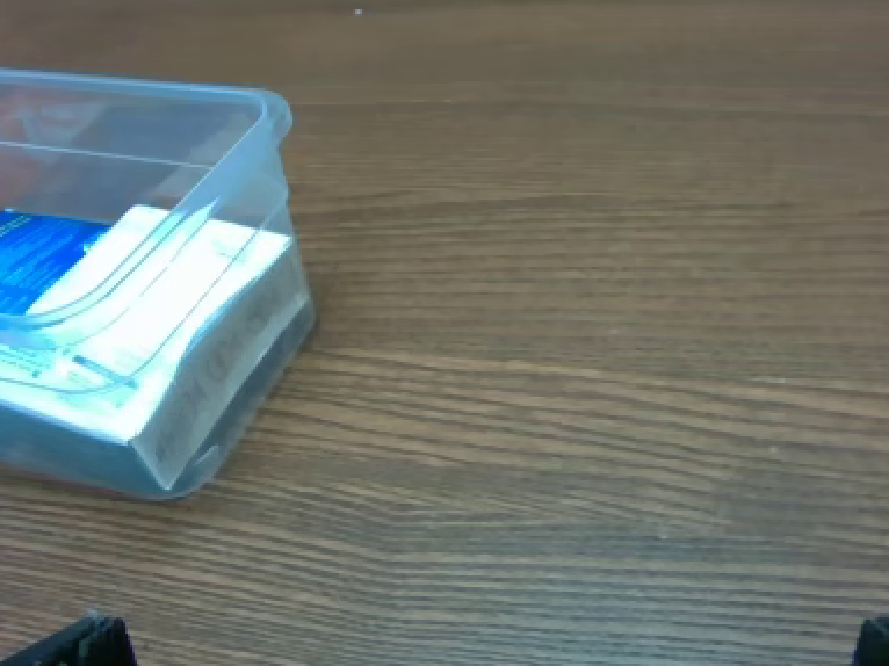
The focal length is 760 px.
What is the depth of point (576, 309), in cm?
32.1
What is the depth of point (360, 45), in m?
0.529
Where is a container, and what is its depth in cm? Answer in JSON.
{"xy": [244, 142], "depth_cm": 25.6}
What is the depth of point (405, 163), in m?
0.414
